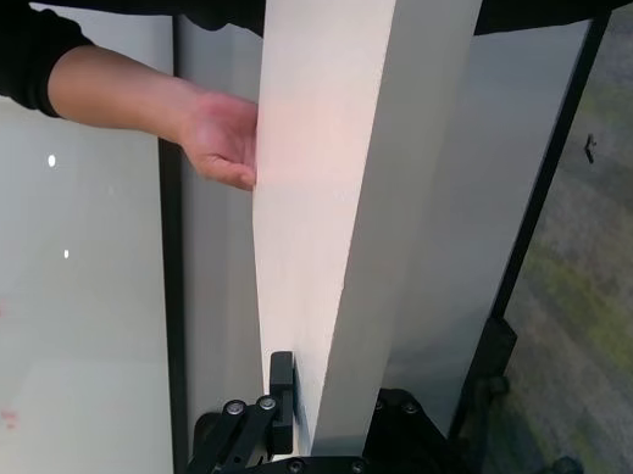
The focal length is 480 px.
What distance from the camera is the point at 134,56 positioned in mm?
1049

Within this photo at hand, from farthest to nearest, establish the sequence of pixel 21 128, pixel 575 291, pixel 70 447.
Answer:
pixel 70 447 > pixel 575 291 > pixel 21 128

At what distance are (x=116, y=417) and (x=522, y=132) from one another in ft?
4.99

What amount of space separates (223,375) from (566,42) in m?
1.34

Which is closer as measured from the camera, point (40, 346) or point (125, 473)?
point (40, 346)

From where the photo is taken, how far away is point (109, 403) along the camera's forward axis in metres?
1.52

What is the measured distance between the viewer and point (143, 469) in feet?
5.51

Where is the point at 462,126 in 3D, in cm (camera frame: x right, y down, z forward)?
(37.8, -28.7, 126.6)

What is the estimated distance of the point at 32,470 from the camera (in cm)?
161.3

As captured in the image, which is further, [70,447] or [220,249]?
[70,447]

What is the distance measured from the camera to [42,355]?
139.4 cm

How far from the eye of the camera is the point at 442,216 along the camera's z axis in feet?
4.54

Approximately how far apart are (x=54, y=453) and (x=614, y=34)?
2.06 meters

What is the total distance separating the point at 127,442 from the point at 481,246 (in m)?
1.34

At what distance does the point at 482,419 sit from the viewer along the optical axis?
1540 millimetres

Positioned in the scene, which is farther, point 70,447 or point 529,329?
point 70,447

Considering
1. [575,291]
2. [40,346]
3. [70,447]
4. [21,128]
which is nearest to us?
[21,128]

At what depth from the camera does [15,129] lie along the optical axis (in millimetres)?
1098

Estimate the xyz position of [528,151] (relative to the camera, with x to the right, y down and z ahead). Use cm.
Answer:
(57.3, -23.0, 132.9)

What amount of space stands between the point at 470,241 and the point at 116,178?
1.00 meters

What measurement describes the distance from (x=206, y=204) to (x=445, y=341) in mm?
910

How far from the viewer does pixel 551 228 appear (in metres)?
1.33

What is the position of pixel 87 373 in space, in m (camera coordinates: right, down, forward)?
(-0.719, 0.429, 1.448)
